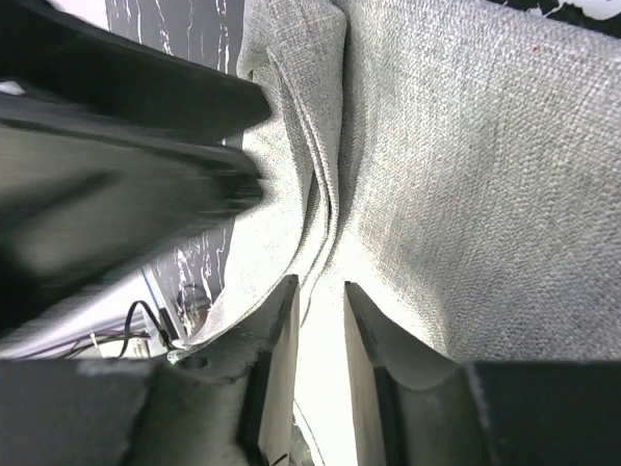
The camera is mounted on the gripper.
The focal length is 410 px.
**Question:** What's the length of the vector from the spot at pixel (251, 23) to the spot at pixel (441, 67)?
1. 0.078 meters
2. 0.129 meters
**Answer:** 1

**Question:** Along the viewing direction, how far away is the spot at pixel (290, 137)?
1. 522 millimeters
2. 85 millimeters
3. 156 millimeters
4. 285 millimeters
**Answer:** 3

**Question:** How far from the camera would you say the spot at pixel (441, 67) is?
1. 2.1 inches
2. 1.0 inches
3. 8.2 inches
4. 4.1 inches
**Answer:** 4

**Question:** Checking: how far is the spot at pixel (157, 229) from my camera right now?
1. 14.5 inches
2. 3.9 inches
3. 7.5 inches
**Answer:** 2

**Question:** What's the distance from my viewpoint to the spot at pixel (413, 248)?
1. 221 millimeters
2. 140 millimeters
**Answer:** 2

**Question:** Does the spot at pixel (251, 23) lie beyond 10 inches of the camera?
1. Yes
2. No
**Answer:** 2

